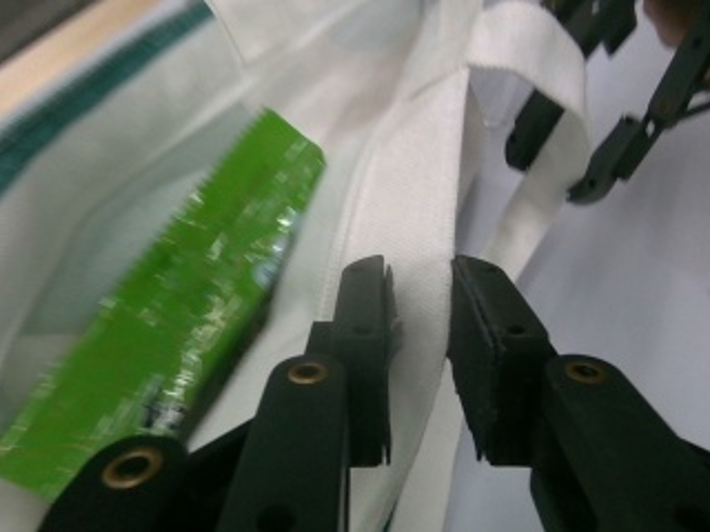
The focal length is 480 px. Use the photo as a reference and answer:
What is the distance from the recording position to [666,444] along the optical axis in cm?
5.4

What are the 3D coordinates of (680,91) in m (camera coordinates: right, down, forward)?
(0.123, -0.066, 0.176)

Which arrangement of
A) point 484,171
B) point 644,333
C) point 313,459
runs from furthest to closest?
1. point 484,171
2. point 644,333
3. point 313,459

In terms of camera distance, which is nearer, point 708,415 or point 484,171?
point 708,415

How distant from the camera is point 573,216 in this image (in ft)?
0.975

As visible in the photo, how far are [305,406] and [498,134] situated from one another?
30.1cm

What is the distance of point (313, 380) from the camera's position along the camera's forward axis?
2.72 inches

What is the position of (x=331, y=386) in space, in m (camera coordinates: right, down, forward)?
(-0.003, 0.017, 0.067)

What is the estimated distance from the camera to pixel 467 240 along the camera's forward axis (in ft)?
0.948

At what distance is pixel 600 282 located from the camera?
27.7 centimetres

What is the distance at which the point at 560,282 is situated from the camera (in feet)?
0.908

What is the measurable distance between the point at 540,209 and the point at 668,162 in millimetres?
171

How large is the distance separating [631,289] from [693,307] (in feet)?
0.118

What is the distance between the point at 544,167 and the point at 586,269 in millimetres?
103

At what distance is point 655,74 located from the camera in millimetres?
354

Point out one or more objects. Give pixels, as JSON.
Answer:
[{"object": "green packet", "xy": [178, 322]}]

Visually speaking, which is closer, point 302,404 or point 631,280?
point 302,404

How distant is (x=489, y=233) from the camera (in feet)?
0.953
